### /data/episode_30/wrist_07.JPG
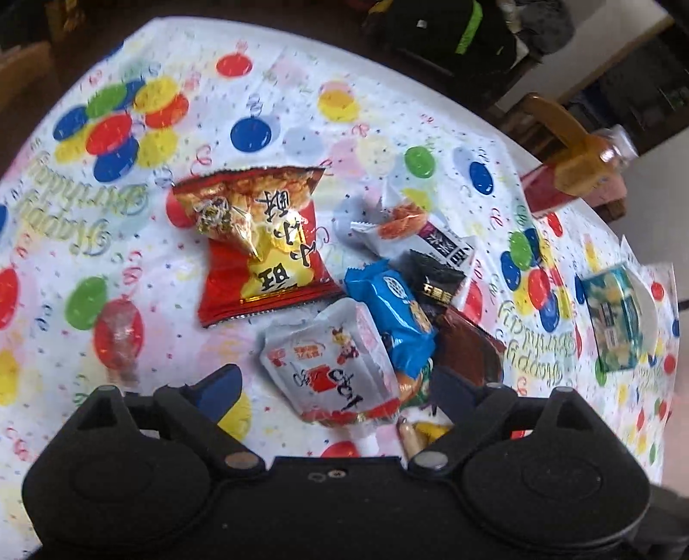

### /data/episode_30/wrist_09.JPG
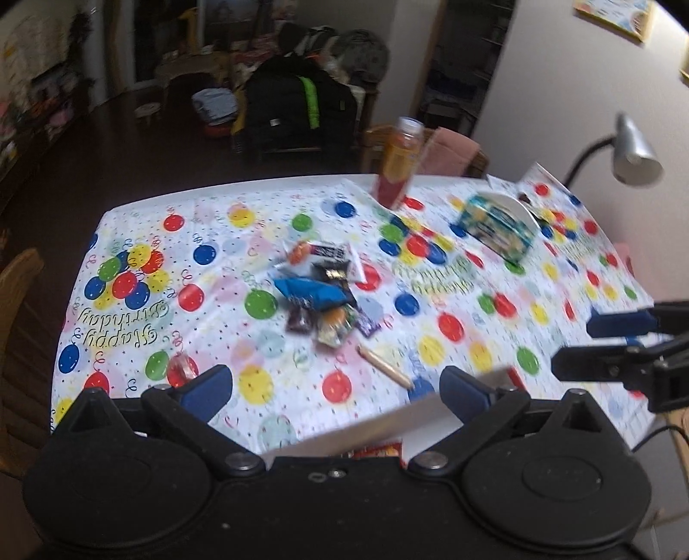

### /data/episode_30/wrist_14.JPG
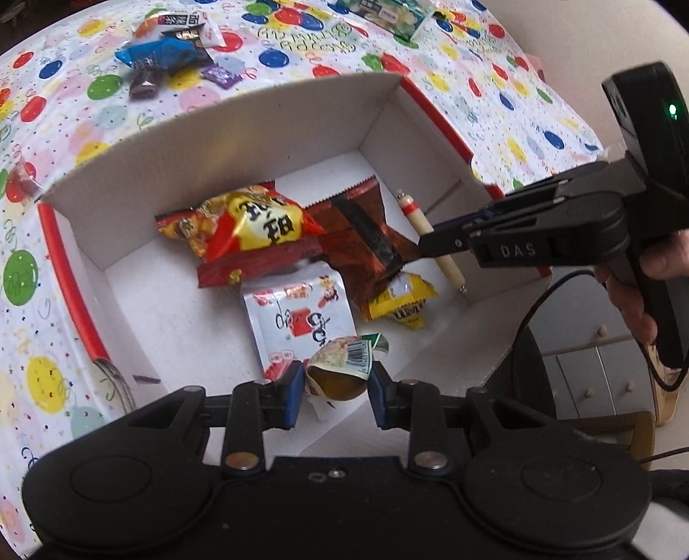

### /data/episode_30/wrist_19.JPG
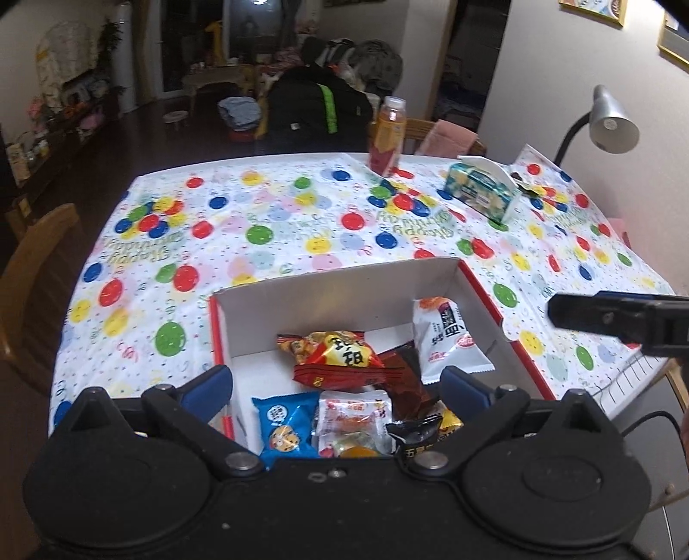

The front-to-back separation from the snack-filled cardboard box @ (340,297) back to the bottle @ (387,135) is eleven inches.
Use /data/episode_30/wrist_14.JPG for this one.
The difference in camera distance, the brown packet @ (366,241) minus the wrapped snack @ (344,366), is three inches.
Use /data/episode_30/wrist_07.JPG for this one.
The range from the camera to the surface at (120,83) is nine inches.
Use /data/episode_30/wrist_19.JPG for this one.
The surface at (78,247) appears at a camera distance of twenty-three inches.
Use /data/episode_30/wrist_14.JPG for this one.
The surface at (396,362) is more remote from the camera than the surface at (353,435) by two inches.
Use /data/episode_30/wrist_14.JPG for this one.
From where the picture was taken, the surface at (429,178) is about ten inches away.
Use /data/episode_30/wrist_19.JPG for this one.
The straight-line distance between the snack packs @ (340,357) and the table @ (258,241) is eleven inches.
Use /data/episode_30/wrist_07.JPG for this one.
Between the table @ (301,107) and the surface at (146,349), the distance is eleven inches.
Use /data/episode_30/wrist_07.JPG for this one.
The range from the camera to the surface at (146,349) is eight inches.
